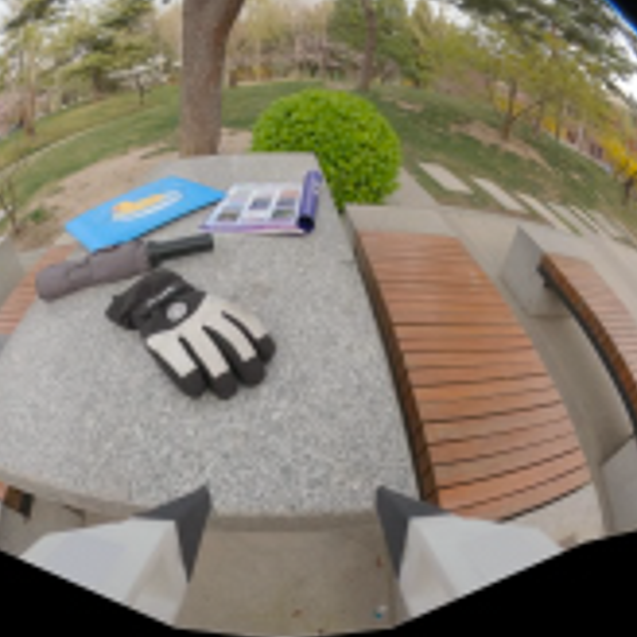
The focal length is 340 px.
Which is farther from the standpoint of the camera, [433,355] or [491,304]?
[491,304]

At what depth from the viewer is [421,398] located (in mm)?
786

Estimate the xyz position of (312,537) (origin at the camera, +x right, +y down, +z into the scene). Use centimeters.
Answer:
(-0.2, 66.6, 87.9)

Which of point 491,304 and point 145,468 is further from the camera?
point 491,304

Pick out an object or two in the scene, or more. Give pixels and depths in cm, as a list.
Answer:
- round bush [332, 137]: 181.6 cm
- tree trunk [203, 64]: 214.6 cm
- blue booklet [141, 211]: 64.8 cm
- open magazine [266, 203]: 72.5 cm
- folded umbrella [122, 266]: 48.0 cm
- grey stone table [304, 425]: 33.1 cm

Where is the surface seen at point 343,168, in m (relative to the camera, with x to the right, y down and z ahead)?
(0.168, -0.906, 1.915)

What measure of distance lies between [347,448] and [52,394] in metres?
0.36

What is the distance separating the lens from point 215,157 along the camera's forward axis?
1088 mm

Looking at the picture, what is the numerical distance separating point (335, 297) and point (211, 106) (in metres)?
2.88

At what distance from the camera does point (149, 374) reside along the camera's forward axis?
35.9cm

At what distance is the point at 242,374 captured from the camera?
350 mm

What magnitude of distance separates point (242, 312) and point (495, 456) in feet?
2.15

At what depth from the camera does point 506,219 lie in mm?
2893

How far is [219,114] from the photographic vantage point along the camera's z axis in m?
2.63

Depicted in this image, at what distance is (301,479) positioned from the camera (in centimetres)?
28.6

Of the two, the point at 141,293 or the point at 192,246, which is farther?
the point at 192,246

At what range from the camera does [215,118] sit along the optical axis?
2607 millimetres

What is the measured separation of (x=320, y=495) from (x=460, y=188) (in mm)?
3638
